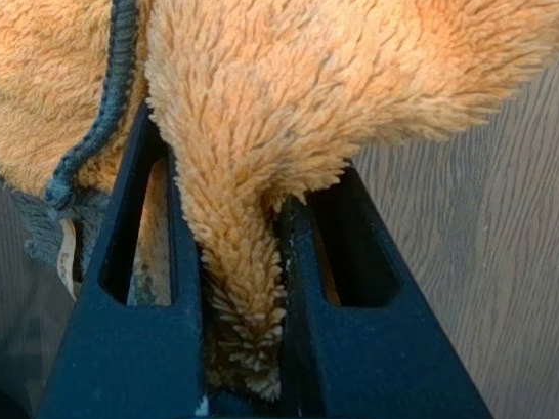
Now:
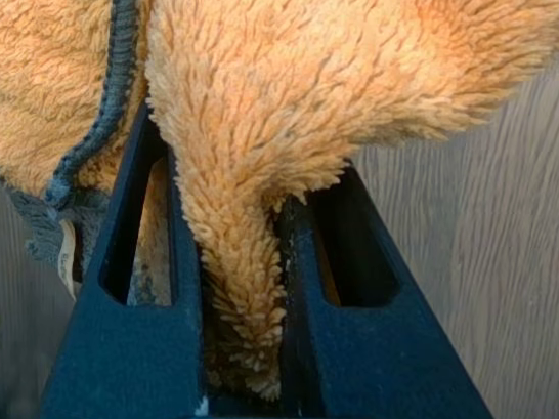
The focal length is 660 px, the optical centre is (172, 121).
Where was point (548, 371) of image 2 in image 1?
out of view
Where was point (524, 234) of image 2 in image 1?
out of view
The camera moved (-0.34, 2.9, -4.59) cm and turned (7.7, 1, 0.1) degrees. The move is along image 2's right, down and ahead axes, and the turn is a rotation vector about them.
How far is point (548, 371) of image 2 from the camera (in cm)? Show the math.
Same point in image 1: out of view, so can't triangulate
Depth by eye ~ 56.3 cm
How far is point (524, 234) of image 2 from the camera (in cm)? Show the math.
Same point in image 1: out of view, so can't triangulate
Depth by eye ~ 53.8 cm
